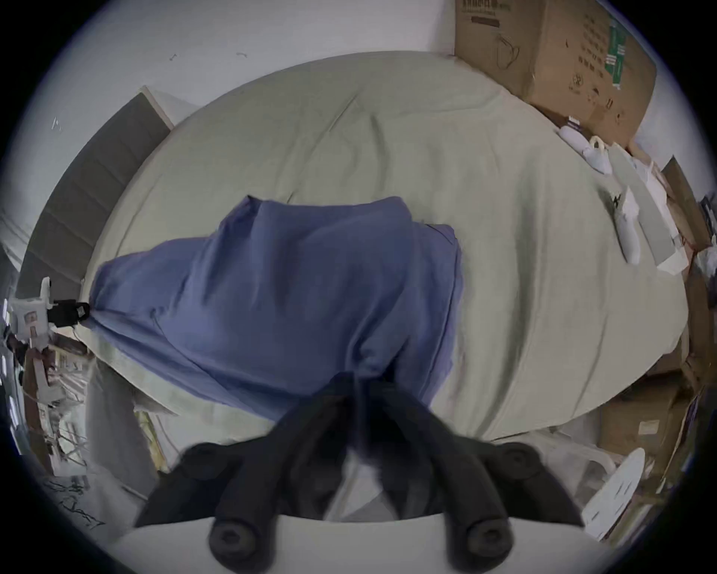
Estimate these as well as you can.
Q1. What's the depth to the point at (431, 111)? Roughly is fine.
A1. 0.23 meters

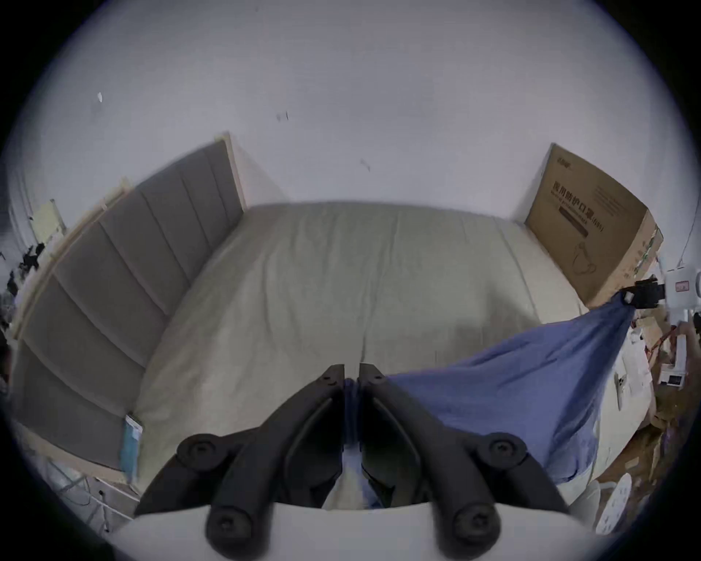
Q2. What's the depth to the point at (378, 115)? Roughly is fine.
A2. 0.63 meters

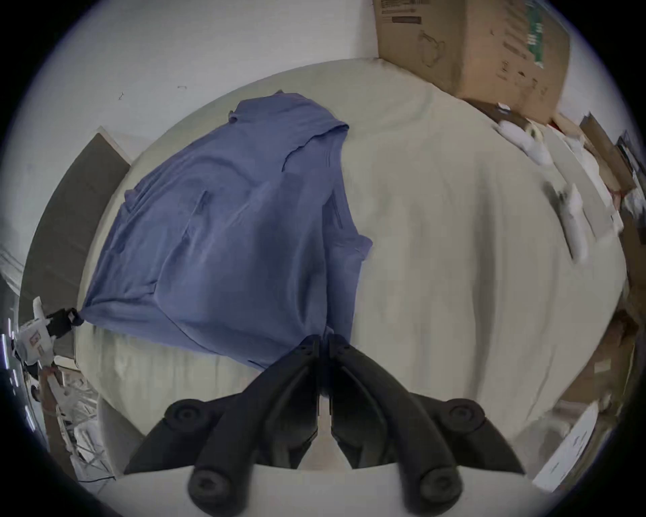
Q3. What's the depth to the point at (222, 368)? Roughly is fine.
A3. 0.14 meters

